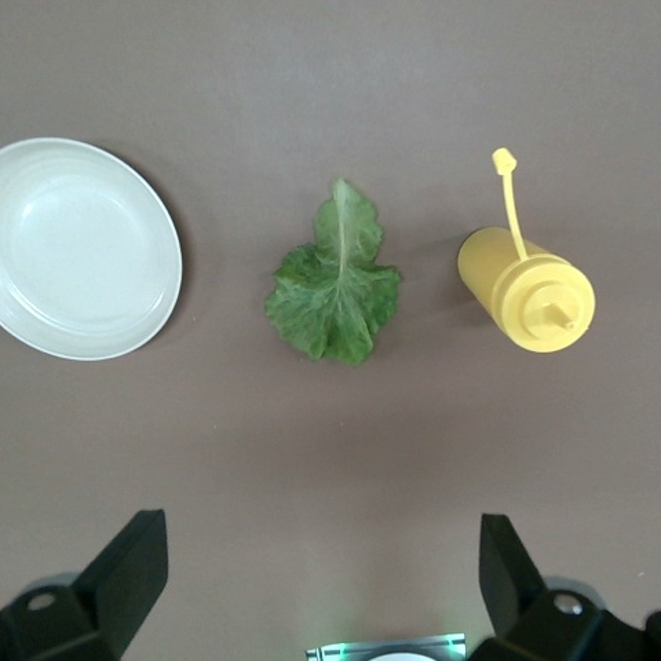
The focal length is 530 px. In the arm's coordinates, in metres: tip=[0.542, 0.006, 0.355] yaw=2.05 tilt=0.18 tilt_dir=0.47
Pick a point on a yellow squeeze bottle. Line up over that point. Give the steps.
Yellow squeeze bottle: at (540, 299)
Going straight down, the gripper lands at: (348, 289)
Error right in the image ≈ 0.124 m
Error up in the image ≈ 0.026 m
Image right, in the arm's axes = (cos(yaw), sin(yaw)) = (cos(2.05), sin(2.05)) = (-0.461, 0.887)
Image up, in the arm's axes = (-sin(yaw), cos(yaw)) = (-0.887, -0.461)
Move = error right × image right + error up × image up = 0.124 × (-0.461, 0.887) + 0.026 × (-0.887, -0.461) = (-0.080, 0.098) m
Target = tip + move = (0.542, 0.006) + (-0.080, 0.098) = (0.462, 0.104) m
Distance to move = √((-0.080)² + 0.098²) = 0.127 m
Lined up to begin with (within 0.02 m)? 0.127 ≥ 0.02, so no
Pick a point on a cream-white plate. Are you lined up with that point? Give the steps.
Cream-white plate: at (68, 247)
Going straight down, the gripper lands at: (348, 289)
Error right in the image ≈ -0.258 m
Error up in the image ≈ 0.041 m
Image right, in the arm's axes = (cos(yaw), sin(yaw)) = (cos(2.05), sin(2.05)) = (-0.461, 0.887)
Image up, in the arm's axes = (-sin(yaw), cos(yaw)) = (-0.887, -0.461)
Move = error right × image right + error up × image up = -0.258 × (-0.461, 0.887) + 0.041 × (-0.887, -0.461) = (0.083, -0.248) m
Target = tip + move = (0.542, 0.006) + (0.083, -0.248) = (0.625, -0.242) m
Distance to move = √(0.083² + (-0.248)²) = 0.262 m
Lined up (within 0.02 m)? 0.262 ≥ 0.02, so no
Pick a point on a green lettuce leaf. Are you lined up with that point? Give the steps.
Green lettuce leaf: at (331, 302)
Going straight down, the gripper lands at: (348, 289)
Error right in the image ≈ -0.016 m
Error up in the image ≈ -0.012 m
Image right, in the arm's axes = (cos(yaw), sin(yaw)) = (cos(2.05), sin(2.05)) = (-0.461, 0.887)
Image up, in the arm's axes = (-sin(yaw), cos(yaw)) = (-0.887, -0.461)
Move = error right × image right + error up × image up = -0.016 × (-0.461, 0.887) + (-0.012) × (-0.887, -0.461) = (0.018, -0.009) m
Target = tip + move = (0.542, 0.006) + (0.018, -0.009) = (0.560, -0.003) m
Distance to move = √(0.018² + (-0.009)²) = 0.02012 m
Lined up (within 0.02 m)? 0.02012 ≥ 0.02, so no
